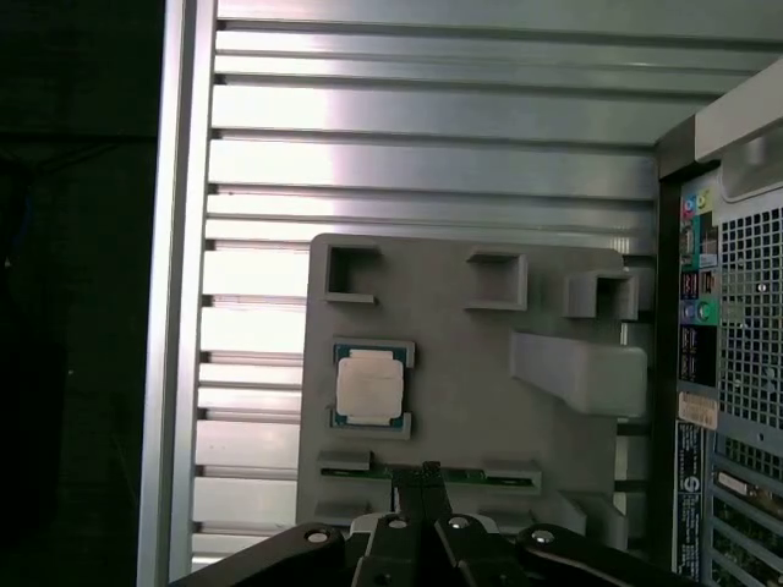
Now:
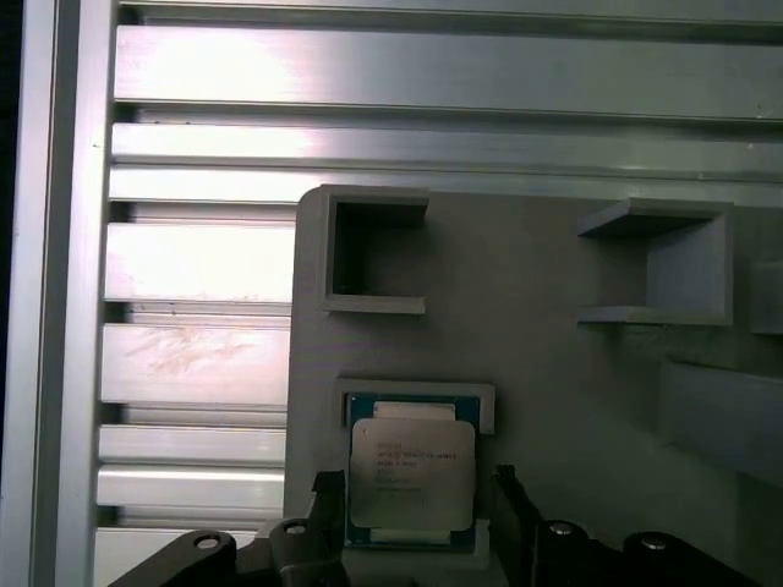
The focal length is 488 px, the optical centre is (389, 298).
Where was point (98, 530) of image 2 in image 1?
[198, 421]
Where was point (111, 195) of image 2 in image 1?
[206, 235]
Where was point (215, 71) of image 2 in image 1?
[265, 166]
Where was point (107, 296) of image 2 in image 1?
[203, 292]
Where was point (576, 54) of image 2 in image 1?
[469, 157]
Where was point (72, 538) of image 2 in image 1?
[184, 425]
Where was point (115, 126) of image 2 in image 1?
[209, 196]
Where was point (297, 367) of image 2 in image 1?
[309, 331]
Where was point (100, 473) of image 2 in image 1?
[199, 390]
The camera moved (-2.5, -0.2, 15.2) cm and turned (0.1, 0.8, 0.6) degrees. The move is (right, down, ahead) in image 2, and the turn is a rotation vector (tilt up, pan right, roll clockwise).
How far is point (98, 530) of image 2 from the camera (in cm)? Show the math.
In image 1: (198, 421)
Lens distortion: small
Corrected for the turn = (198, 421) rotated by (-0.1, -0.8, -0.6) degrees = (191, 425)
Parallax in y = 425 - 530 = -105 px
Pixels from centre = 425 - 298 = 127 px
Depth = (focal length * move down - pixels from centre * move ahead) / parallax = (488 * (-0.2) - 127 * 15.2) / (-105) = (-97.6 - 1930.4) / (-105) = -2028 / (-105) = 19.3 cm
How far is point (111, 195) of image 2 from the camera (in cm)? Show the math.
In image 1: (206, 235)
Lens distortion: small
Corrected for the turn = (206, 235) rotated by (-0.1, -0.8, -0.6) degrees = (198, 237)
Parallax in x = 198 - 111 = 87 px
Pixels from centre = 198 - 389 = -191 px
Depth = (focal length * move right - pixels from centre * move ahead) / parallax = (488 * (-2.5) - (-191) * 15.2) / 87 = (-1220 - (-2903.2)) / 87 = 1683.2 / 87 = 19.3 cm
